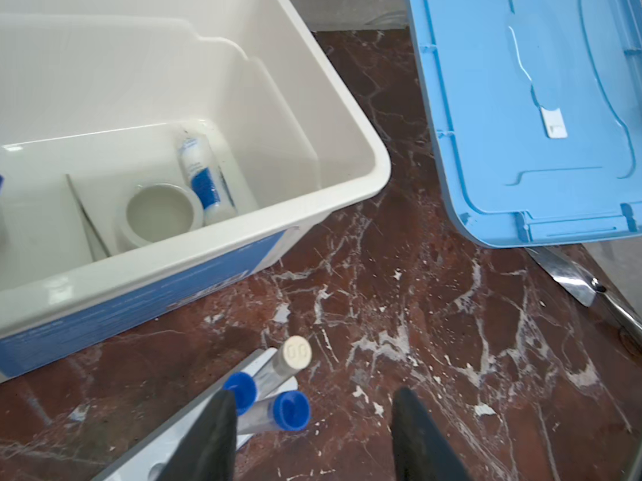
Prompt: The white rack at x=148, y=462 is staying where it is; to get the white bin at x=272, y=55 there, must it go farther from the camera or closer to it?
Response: Closer

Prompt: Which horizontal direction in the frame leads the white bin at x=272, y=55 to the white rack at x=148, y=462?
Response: Left

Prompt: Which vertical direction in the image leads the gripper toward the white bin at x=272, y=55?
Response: Up

